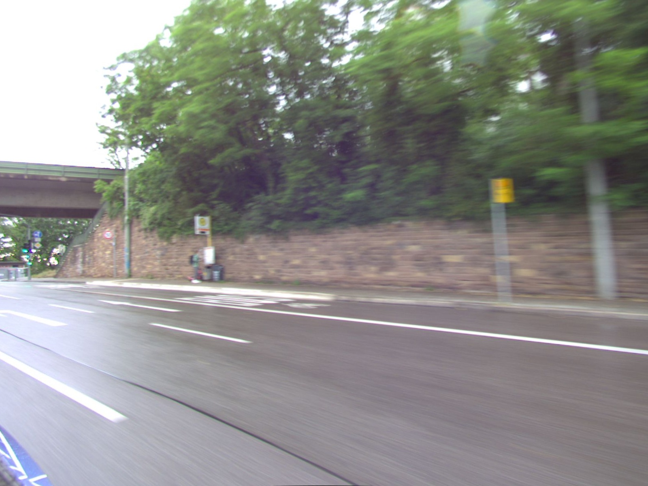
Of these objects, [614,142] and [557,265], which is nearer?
[614,142]

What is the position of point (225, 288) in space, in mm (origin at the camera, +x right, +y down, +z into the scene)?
(-4097, 1847, 16887)

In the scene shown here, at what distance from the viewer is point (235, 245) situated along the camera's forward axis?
2066cm

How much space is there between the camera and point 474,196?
43.5 ft

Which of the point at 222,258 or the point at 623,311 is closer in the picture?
the point at 623,311

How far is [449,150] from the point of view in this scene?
13.5m

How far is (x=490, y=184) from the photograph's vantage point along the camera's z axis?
12.8 meters

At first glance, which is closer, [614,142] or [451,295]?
[614,142]

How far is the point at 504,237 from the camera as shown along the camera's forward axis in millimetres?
12504

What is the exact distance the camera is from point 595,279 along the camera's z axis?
11.0m

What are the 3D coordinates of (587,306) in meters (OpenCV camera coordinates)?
(5.88, 1.38, 9.02)

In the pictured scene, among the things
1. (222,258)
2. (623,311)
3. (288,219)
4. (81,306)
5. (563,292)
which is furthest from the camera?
(222,258)

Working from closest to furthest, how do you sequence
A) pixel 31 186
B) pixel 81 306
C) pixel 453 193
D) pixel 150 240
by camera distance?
pixel 81 306 → pixel 453 193 → pixel 150 240 → pixel 31 186

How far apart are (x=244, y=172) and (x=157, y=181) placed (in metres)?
5.14

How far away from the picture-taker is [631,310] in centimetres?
839

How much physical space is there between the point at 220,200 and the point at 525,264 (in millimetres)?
15584

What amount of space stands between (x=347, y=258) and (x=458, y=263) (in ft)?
14.7

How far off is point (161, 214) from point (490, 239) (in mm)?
20107

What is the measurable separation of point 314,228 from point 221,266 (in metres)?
6.42

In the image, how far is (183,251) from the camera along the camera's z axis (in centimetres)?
2359

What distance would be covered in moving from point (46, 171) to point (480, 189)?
34522 millimetres

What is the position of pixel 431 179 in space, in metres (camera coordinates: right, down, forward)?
(4.04, -2.32, 15.19)

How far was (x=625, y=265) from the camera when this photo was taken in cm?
1057
